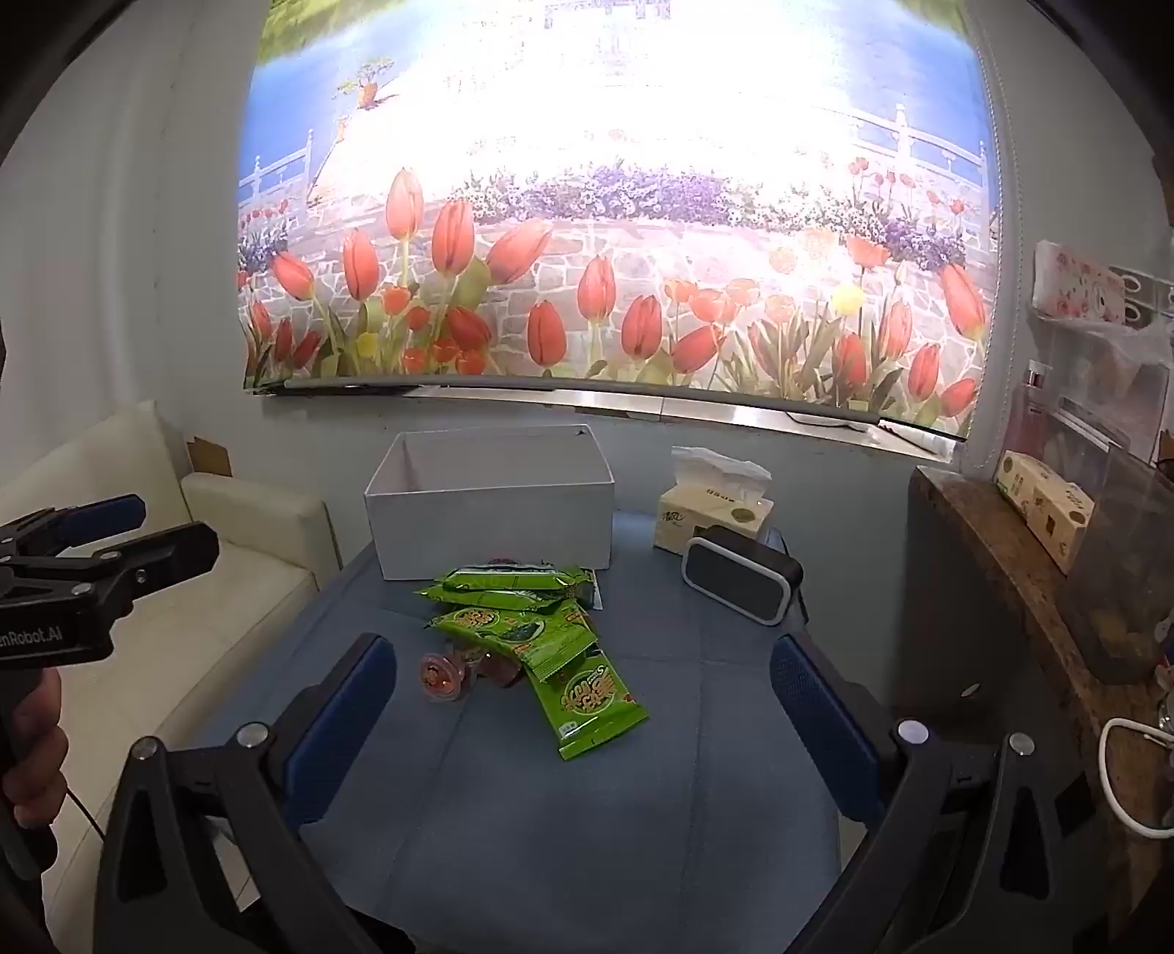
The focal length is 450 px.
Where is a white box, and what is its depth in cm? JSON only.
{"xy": [532, 494], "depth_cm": 49.5}
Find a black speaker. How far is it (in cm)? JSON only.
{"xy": [731, 568], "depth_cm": 47.9}
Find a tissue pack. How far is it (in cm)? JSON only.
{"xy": [715, 488], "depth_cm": 55.8}
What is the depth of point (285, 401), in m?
0.861
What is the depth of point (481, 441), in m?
0.664
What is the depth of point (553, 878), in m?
0.237
